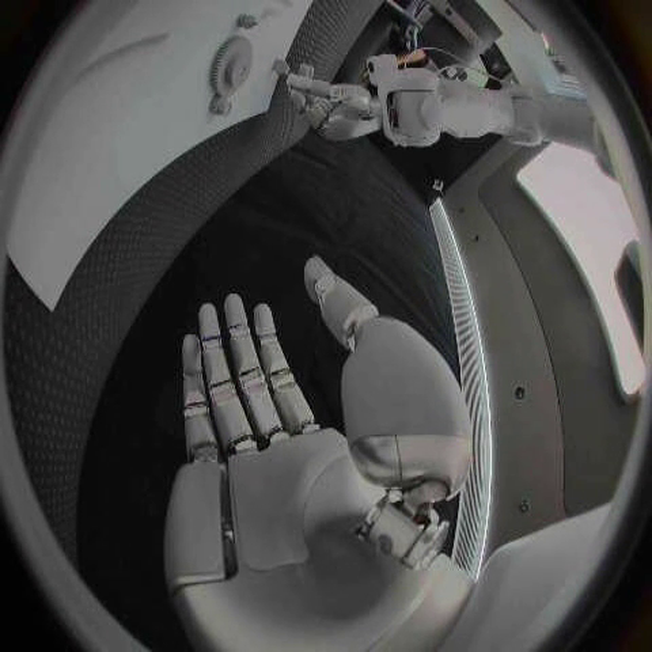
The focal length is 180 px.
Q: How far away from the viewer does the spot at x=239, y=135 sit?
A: Estimated at 234 millimetres.
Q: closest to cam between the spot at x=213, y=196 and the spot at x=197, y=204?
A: The spot at x=197, y=204 sits closer.
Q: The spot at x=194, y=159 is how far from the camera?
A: Close to 171 millimetres.
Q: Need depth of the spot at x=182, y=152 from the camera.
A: I'd estimate 142 millimetres.
